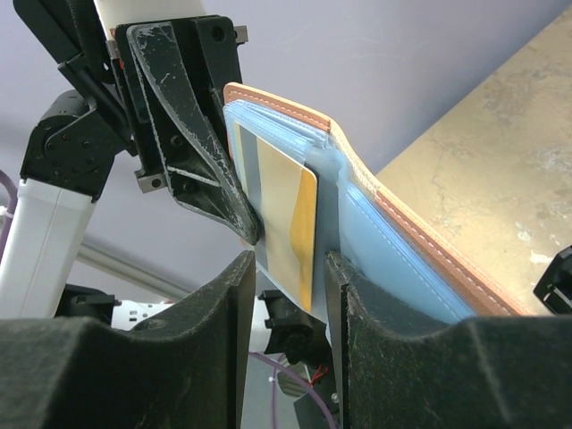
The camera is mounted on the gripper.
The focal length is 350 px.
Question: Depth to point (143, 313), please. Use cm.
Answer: 43.0 cm

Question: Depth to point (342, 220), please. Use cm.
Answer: 12.6 cm

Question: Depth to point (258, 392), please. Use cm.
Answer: 62.4 cm

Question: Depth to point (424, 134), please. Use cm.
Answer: 67.0 cm

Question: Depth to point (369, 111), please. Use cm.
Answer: 65.2 cm

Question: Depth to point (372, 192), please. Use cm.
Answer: 11.3 cm

